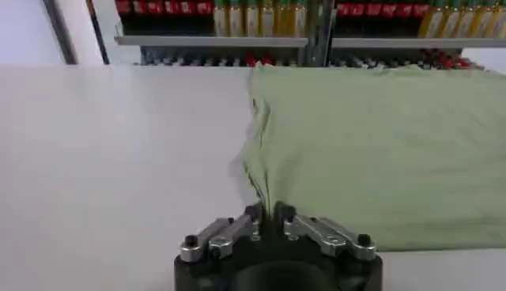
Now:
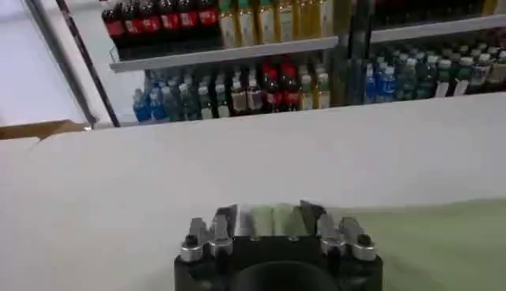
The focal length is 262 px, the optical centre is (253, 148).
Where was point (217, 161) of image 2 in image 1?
[208, 83]
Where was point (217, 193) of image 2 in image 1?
[208, 93]
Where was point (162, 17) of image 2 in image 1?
[166, 2]
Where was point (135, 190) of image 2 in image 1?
[157, 90]
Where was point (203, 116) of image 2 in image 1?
hidden
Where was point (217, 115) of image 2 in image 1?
hidden
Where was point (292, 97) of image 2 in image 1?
hidden
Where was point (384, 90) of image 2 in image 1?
hidden
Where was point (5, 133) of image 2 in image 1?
out of view
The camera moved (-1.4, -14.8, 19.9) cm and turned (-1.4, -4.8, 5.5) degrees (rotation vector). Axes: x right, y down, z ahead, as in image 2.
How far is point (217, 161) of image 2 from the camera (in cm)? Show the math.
In image 1: (208, 83)
Lens distortion: small
Corrected for the turn = (208, 83) rotated by (1.4, 4.8, -5.5) degrees = (224, 81)
Parallax in y = 81 - 161 = -80 px
Pixels from centre = 81 - 148 = -67 px
Depth = (focal length · move down - pixels from centre · move ahead) / parallax = (262 · (-14.8) - (-67) · 19.9) / (-80) = (-3877.6 - (-1333.3)) / (-80) = -2544.3 / (-80) = 31.8 cm
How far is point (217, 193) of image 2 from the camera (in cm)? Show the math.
In image 1: (208, 93)
Lens distortion: small
Corrected for the turn = (208, 93) rotated by (1.4, 4.8, -5.5) degrees = (225, 90)
Parallax in y = 90 - 193 = -103 px
Pixels from centre = 90 - 148 = -58 px
Depth = (focal length · move down - pixels from centre · move ahead) / parallax = (262 · (-14.8) - (-58) · 19.9) / (-103) = (-3877.6 - (-1154.2)) / (-103) = -2723.4 / (-103) = 26.4 cm
